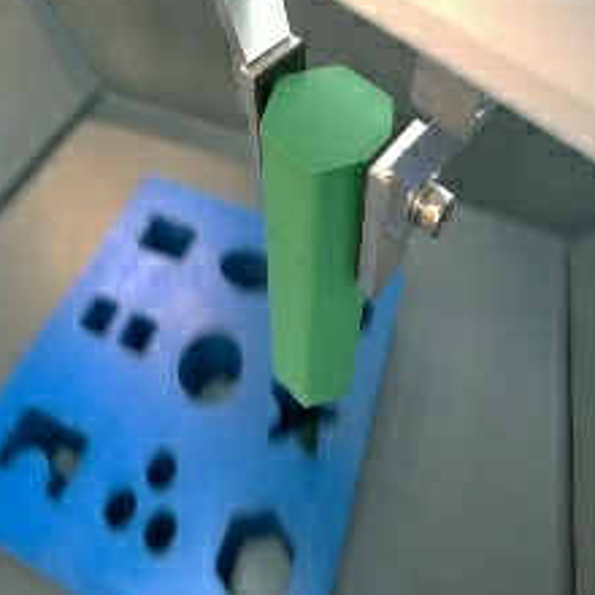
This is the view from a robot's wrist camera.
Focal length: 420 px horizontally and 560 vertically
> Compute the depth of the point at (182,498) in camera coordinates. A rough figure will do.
24 cm
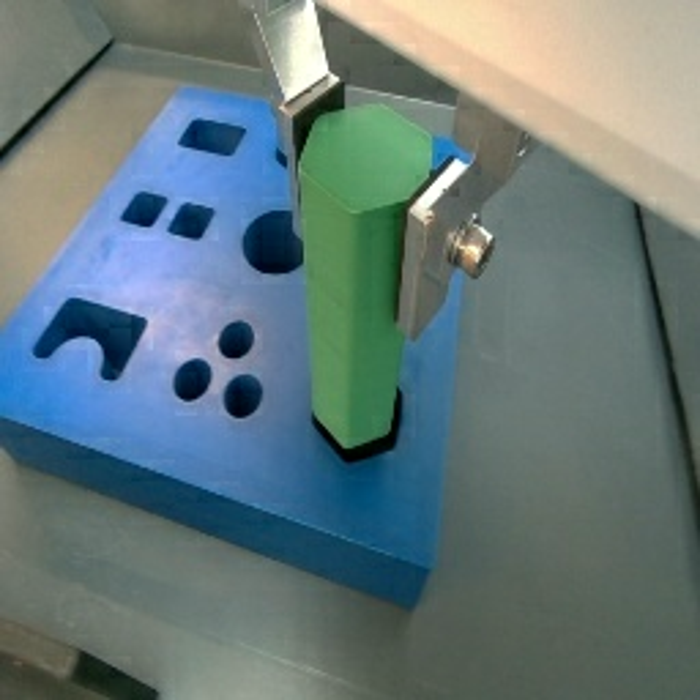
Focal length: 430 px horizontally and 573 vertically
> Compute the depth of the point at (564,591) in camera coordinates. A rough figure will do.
21 cm
